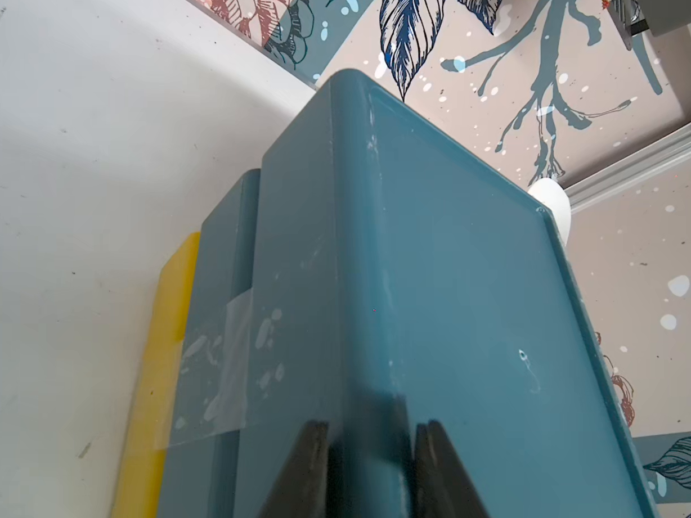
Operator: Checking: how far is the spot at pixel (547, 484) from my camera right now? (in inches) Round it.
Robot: Around 5 inches
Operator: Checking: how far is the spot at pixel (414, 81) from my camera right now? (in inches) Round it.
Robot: Around 22 inches
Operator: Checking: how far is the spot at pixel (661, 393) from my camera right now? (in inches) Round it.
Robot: Around 24 inches
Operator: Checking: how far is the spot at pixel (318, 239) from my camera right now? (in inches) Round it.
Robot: Around 5 inches
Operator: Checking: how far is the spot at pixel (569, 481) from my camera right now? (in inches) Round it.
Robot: Around 6 inches
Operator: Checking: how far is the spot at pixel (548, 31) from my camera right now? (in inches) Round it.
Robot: Around 20 inches
